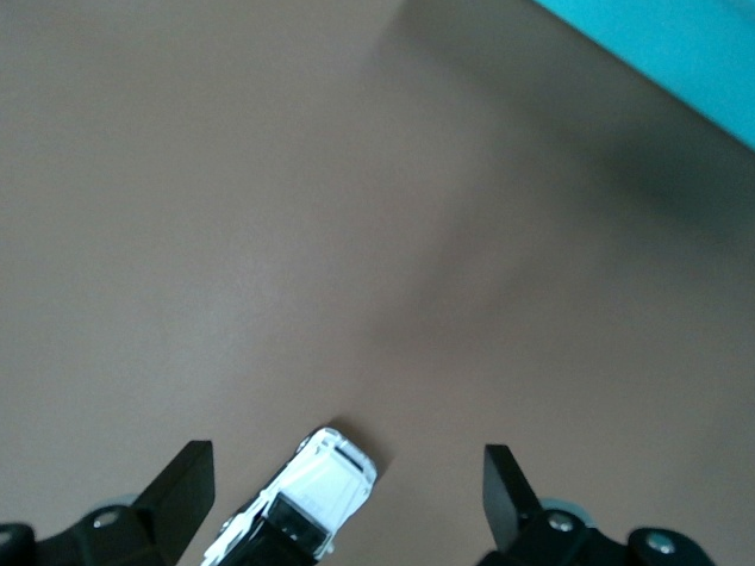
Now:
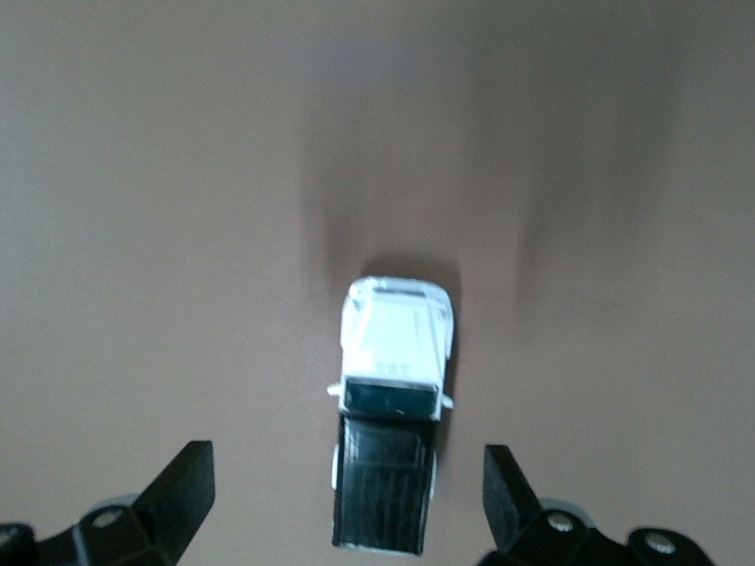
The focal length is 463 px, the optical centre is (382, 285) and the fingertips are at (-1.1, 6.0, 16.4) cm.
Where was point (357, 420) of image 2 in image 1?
[268, 526]
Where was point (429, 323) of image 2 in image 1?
[353, 492]
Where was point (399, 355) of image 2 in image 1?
[321, 499]
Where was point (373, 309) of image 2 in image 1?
[326, 460]
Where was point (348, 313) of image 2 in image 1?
[308, 450]
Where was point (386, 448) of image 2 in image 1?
[273, 557]
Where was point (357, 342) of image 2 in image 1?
[301, 473]
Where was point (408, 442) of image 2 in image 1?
[289, 562]
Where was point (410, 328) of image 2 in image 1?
[340, 487]
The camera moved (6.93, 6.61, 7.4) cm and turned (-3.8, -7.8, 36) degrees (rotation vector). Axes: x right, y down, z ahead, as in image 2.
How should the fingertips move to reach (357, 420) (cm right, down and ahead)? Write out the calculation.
In image 1: (268, 526)
Lens distortion: small
Without the rotation = (268, 526) rotated by (3.8, 7.8, -36) degrees = (479, 491)
Shift in x = 479 − 357 = 122 px
Pixels from centre = 479 − 382 = 97 px
Depth = (focal length × move right − pixels from centre × move ahead) / shift = (463 × 6.93 − 97 × 7.4) / 122 = (3208.59 − 717.8) / 122 = 2490.79 / 122 = 20.4 cm
Right of the camera = (x − centre x) × depth / focal length = (357 − 382) × 20.4 / 463 = -1.1 cm
Down from the camera = (y − centre y) × depth / focal length = (420 − 285) × 20.4 / 463 = 5.9 cm
From the fingertips = (right, down, depth) − fingertips = (-1.1, 5.9, 20.4) − (-1.1, 6.0, 16.4) = (0.0, -0.1, 4.0) cm
Is that point where the fingertips would close? no
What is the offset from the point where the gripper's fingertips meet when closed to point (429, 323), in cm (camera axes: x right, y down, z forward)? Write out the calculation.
In image 1: (353, 492)
Lens distortion: small
Without the rotation = (353, 492) rotated by (3.8, 7.8, -36) degrees = (529, 420)
Shift in x = 529 − 429 = 100 px
Pixels from centre = 529 − 382 = 147 px
Depth = (focal length × move right − pixels from centre × move ahead) / shift = (463 × 6.93 − 147 × 7.4) / 100 = (3208.59 − 1087.8) / 100 = 2120.79 / 100 = 21.2 cm
Right of the camera = (x − centre x) × depth / focal length = (429 − 382) × 21.2 / 463 = 2.2 cm
Down from the camera = (y − centre y) × depth / focal length = (323 − 285) × 21.2 / 463 = 1.7 cm
From the fingertips = (right, down, depth) − fingertips = (2.2, 1.7, 21.2) − (-1.1, 6.0, 16.4) = (3.3, -4.3, 4.8) cm
Is that point where the fingertips would close? no
